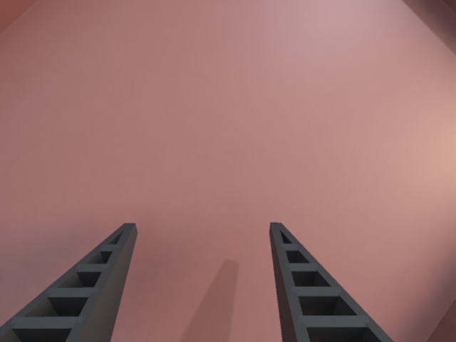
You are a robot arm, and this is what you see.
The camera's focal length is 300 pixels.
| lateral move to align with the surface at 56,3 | Left: 7cm. |
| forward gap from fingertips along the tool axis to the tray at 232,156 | 3cm. |
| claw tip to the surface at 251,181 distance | 4cm. |
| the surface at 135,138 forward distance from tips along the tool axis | 3cm. |
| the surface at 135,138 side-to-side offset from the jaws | Left: 3cm. |
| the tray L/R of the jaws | Right. |
